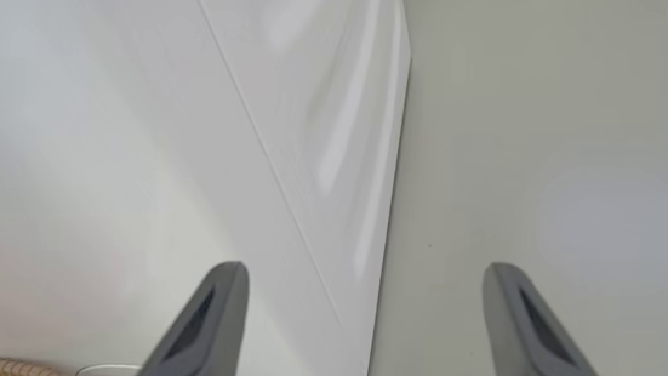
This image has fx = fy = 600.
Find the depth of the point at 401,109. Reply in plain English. It's roughly 0.640 meters from the lens.
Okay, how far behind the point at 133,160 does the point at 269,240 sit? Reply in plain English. 0.068 meters.
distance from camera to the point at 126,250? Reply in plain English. That's 0.247 meters.
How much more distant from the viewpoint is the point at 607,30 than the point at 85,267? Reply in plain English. Approximately 0.424 meters.
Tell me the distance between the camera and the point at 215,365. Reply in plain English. Its depth is about 0.085 meters.
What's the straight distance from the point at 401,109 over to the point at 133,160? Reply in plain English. I get 0.463 meters.
